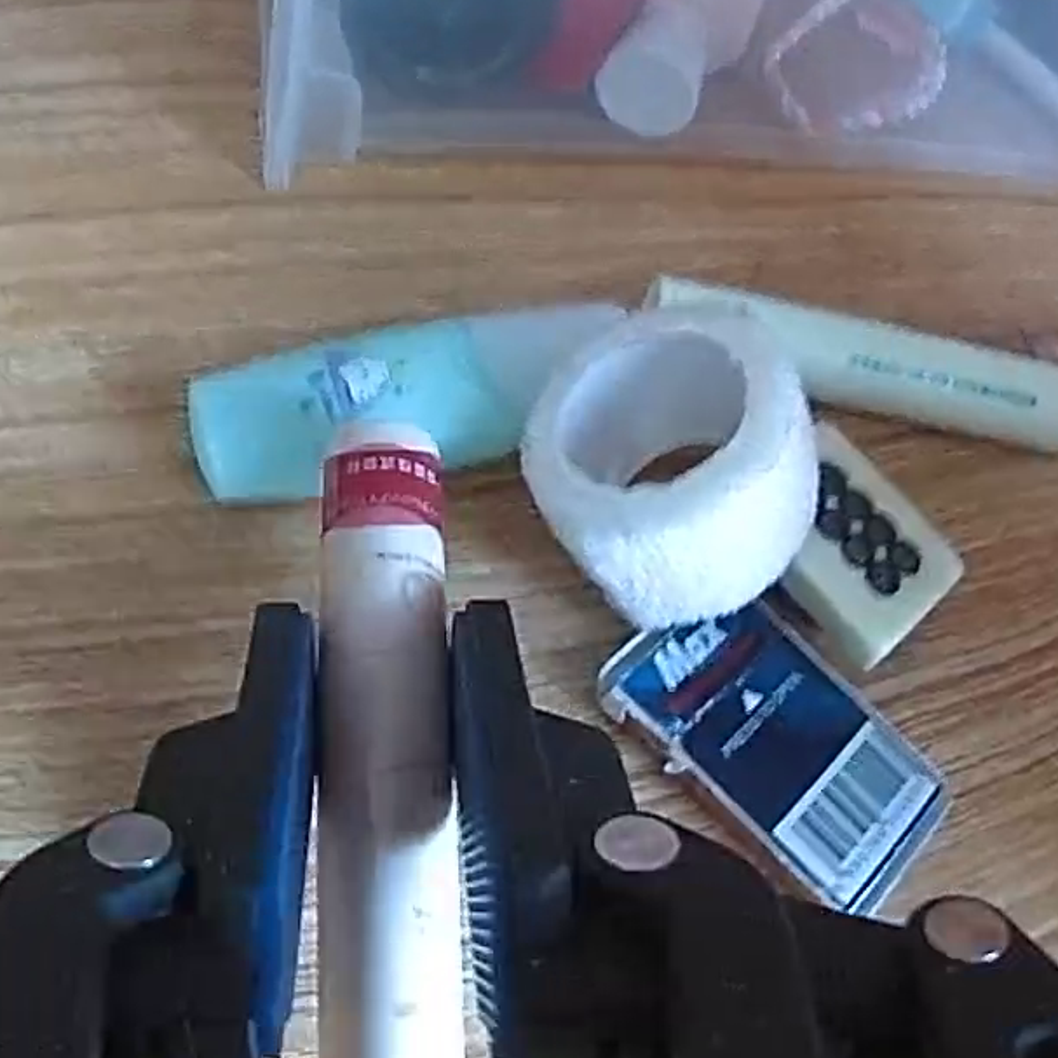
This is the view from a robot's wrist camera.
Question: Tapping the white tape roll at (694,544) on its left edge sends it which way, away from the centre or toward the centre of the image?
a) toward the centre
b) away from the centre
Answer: b

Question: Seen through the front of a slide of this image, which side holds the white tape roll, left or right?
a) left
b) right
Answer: b

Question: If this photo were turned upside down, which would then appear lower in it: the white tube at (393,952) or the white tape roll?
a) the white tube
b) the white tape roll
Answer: b

